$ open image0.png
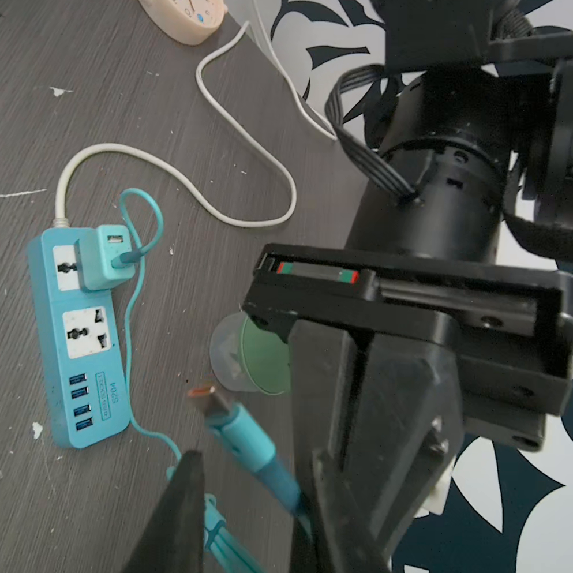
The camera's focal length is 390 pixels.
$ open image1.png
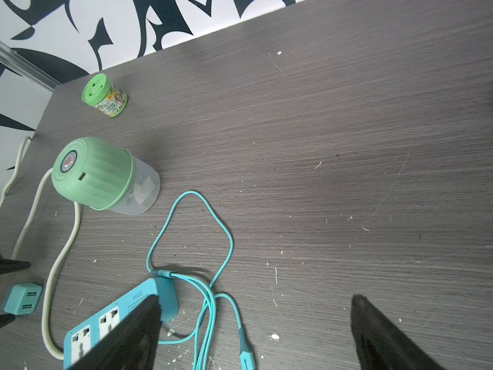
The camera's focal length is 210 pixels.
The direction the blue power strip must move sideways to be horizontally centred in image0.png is right.
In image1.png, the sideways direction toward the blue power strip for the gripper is left.
